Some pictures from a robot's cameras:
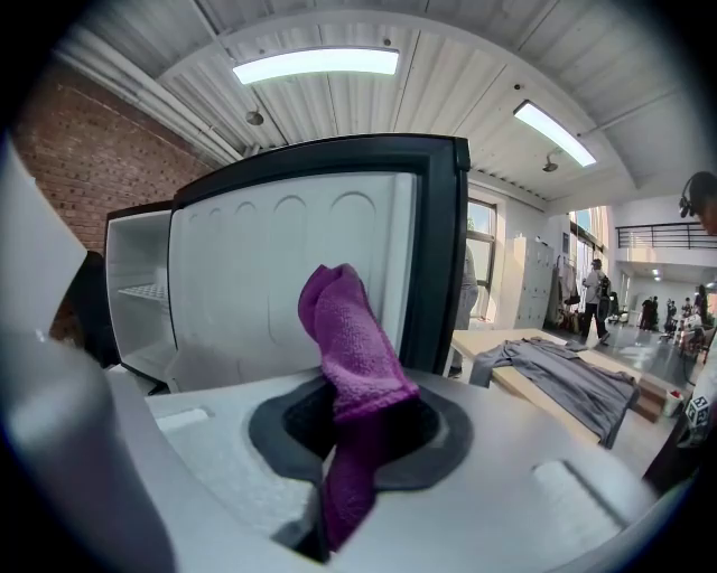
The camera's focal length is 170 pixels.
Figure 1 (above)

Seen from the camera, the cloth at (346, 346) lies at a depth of 8.6 cm.
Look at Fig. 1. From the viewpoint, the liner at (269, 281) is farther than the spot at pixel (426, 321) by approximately 2.9 cm.
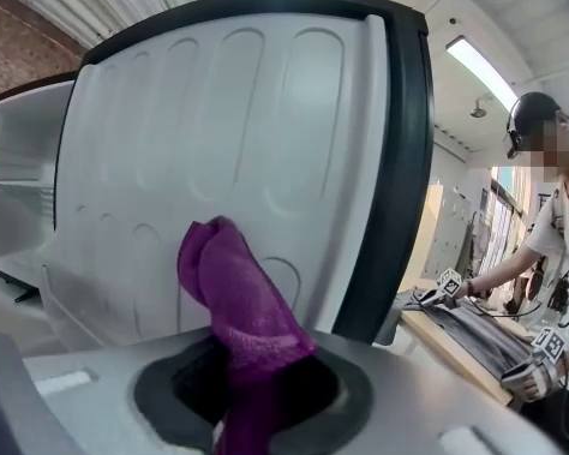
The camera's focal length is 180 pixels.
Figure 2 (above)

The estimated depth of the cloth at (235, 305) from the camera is 8.2 cm.
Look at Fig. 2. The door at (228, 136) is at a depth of 11.0 cm.
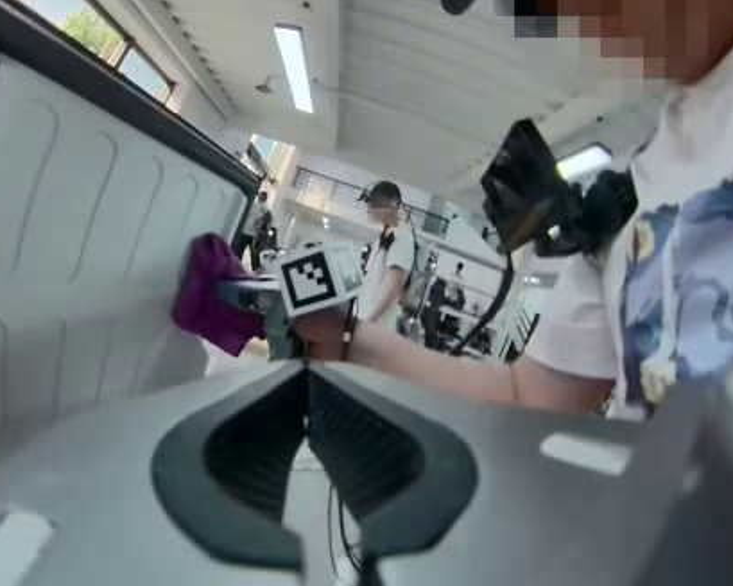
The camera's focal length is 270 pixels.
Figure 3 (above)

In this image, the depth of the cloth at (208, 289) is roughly 32.0 cm.
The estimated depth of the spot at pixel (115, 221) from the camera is 16.8 cm.
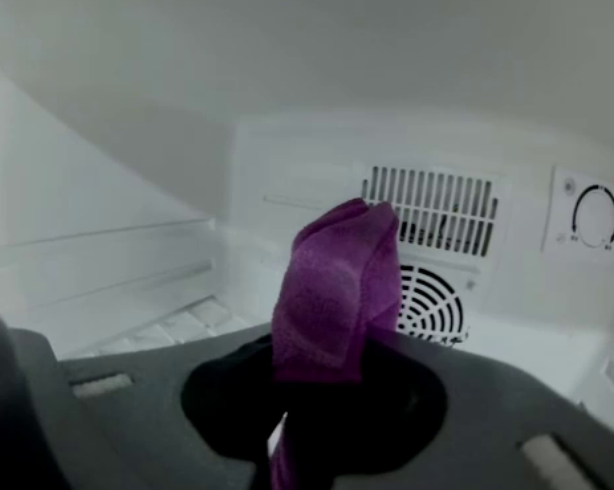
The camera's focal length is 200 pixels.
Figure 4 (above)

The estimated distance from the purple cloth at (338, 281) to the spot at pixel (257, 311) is 12.7 cm.
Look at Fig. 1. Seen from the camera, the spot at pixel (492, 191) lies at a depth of 216.5 cm.
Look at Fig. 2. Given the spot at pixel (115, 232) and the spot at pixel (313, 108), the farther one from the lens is the spot at pixel (115, 232).
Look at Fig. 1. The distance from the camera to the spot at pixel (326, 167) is 11.6 cm.
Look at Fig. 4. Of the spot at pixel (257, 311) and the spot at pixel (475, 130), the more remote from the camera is the spot at pixel (257, 311).
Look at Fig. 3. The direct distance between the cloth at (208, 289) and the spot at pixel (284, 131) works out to 356.9 cm.
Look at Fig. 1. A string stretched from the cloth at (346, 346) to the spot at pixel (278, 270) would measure 9.2 cm.
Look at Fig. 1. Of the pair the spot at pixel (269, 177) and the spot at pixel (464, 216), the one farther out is the spot at pixel (269, 177).
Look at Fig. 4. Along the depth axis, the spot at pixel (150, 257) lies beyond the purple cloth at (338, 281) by 5.2 cm.
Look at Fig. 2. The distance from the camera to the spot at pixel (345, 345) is 7.9 cm.
